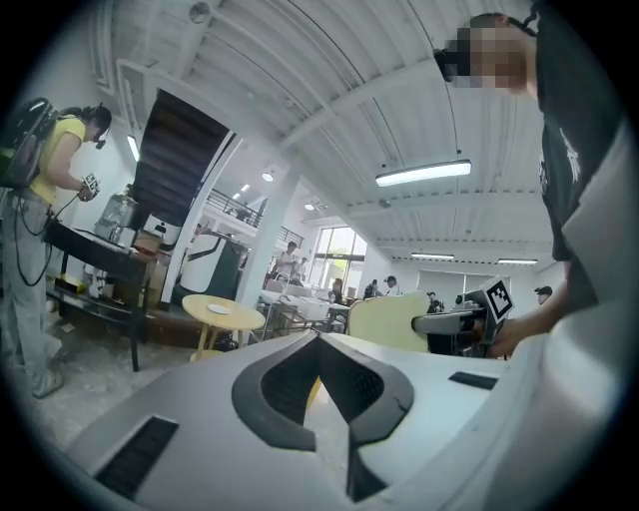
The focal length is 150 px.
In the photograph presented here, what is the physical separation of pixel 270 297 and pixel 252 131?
6.683ft

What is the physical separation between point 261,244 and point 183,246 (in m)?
0.869

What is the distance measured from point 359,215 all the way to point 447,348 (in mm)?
2998

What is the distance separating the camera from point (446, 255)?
128.95 inches

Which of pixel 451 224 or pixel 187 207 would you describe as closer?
pixel 187 207

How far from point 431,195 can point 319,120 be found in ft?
6.606

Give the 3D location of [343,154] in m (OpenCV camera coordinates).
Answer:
(0.344, -1.425, 1.850)

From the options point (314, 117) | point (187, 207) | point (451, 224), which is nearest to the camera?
point (314, 117)

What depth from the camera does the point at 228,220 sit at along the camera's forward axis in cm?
593.2

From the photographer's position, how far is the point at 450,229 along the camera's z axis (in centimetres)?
265.8

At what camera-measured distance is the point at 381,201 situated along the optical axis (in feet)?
7.017

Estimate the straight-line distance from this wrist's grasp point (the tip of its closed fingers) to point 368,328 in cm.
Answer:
14.5

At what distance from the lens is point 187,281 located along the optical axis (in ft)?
4.846

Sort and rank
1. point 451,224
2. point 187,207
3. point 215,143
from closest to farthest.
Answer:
point 215,143 < point 187,207 < point 451,224

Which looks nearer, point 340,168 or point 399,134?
point 399,134

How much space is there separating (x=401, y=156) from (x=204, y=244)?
2738 millimetres

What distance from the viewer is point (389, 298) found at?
22.6cm

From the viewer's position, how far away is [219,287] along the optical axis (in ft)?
5.665

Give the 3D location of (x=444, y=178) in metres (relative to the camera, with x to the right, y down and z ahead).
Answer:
(1.768, -1.107, 1.622)

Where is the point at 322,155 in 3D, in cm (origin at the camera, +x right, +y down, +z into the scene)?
(5.6, -148.0, 195.8)

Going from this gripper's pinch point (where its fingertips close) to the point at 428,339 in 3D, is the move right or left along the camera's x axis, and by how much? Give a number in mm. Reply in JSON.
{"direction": "right", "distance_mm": 181}

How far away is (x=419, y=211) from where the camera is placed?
2.521 m

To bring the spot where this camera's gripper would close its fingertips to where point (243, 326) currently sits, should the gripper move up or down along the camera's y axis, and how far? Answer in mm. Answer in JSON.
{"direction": "down", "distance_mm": 347}

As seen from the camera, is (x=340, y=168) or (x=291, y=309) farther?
(x=340, y=168)

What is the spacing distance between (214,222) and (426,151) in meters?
7.051

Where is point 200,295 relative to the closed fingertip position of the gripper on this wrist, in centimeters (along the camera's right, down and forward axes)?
(-92.3, 25.1, 85.9)

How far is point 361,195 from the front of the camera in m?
2.638
